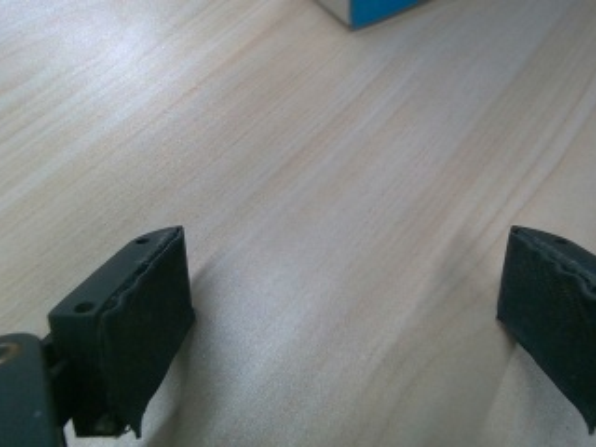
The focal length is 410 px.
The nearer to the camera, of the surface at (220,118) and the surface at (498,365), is the surface at (498,365).
